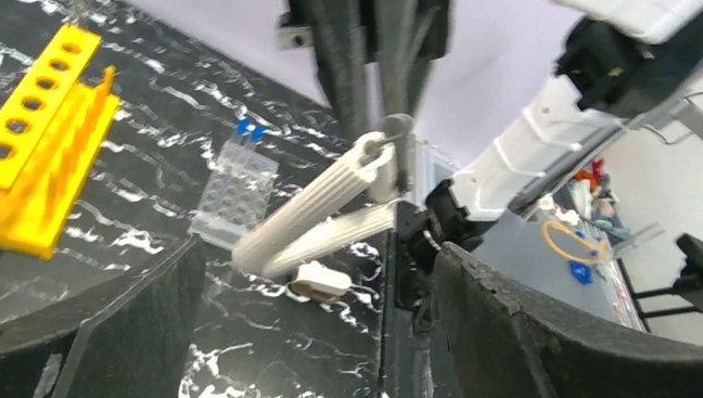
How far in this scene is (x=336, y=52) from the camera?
158mm

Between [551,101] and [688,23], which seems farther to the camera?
[551,101]

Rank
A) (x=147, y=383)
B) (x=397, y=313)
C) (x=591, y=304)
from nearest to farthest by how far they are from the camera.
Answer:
(x=147, y=383), (x=397, y=313), (x=591, y=304)

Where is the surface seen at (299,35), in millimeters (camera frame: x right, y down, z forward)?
(-23, -73, 208)

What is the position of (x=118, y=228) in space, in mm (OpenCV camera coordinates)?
(-249, 31, 487)

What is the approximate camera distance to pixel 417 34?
18.5cm

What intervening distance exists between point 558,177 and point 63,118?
0.761m

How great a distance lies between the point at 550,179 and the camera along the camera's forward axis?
2.774 ft

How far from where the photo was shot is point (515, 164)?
0.531m

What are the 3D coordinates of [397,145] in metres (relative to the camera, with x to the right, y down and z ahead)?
(0.015, -0.018, 0.156)

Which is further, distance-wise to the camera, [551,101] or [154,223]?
[154,223]

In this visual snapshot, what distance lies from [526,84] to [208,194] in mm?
569

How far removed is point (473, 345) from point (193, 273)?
0.081 meters

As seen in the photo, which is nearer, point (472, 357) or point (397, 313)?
point (472, 357)

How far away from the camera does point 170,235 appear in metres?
0.515

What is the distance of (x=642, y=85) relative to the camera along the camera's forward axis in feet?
1.369

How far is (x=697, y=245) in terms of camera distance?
1.819 metres

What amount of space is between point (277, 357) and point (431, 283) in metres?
0.262

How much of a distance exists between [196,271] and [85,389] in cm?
6.9

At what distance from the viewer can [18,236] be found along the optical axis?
16.21 inches

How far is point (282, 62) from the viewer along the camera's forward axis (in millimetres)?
794

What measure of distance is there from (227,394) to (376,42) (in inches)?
15.68

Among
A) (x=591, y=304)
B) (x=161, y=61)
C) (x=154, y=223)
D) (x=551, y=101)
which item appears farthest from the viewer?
(x=591, y=304)
